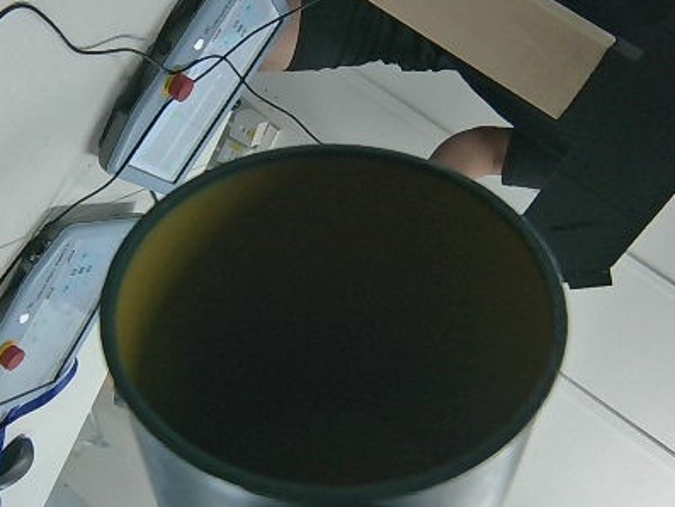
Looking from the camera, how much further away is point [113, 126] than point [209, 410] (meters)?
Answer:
0.662 meters
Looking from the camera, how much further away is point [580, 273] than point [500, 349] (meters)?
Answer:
0.799 meters
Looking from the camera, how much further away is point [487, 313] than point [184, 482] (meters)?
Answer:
0.043 meters
